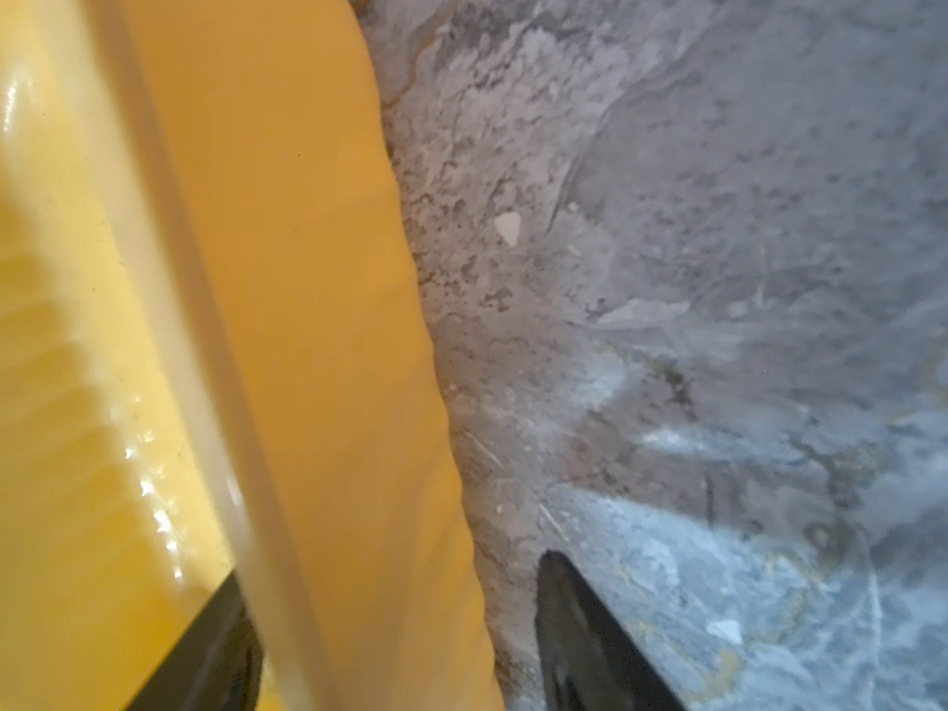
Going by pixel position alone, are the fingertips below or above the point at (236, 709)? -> above
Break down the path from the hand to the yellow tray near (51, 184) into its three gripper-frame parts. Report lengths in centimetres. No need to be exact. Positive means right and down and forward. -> [-11, -5, 9]
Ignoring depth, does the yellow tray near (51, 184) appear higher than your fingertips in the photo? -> yes
